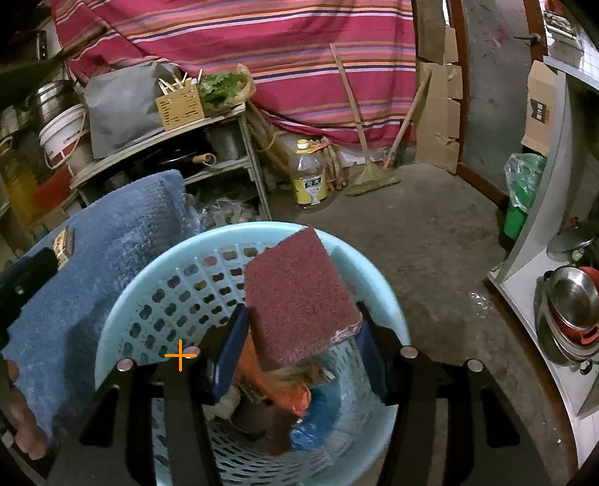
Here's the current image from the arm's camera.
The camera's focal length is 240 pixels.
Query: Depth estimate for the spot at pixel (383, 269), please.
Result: 817 millimetres
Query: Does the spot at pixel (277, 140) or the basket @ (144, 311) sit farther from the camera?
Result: The spot at pixel (277, 140)
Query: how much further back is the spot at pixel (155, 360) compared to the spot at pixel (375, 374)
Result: 125 millimetres
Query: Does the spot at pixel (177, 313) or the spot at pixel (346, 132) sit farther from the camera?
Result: The spot at pixel (346, 132)
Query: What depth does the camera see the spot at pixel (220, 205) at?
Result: 970 millimetres
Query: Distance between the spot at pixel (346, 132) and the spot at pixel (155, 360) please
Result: 1275 millimetres
